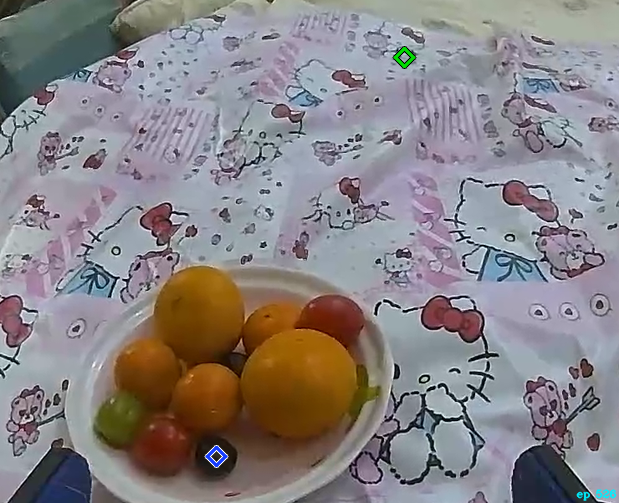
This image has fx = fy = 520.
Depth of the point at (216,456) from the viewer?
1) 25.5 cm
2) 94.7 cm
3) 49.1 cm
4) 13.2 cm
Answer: 1)
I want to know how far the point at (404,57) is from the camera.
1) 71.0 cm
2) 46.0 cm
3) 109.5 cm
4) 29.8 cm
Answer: 1)
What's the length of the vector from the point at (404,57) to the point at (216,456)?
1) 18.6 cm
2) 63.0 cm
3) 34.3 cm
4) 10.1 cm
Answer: 2)
